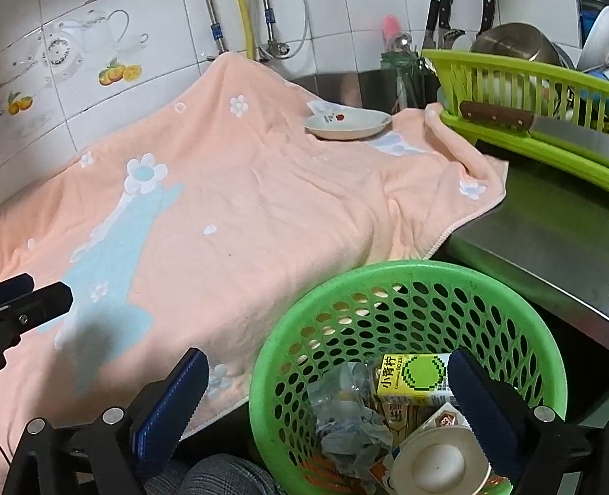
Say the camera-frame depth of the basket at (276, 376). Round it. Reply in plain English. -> That's 26 cm.
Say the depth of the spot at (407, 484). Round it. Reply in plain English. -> That's 18 cm.
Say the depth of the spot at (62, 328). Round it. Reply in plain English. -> That's 29 cm.
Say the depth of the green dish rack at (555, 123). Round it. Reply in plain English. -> That's 29 cm.
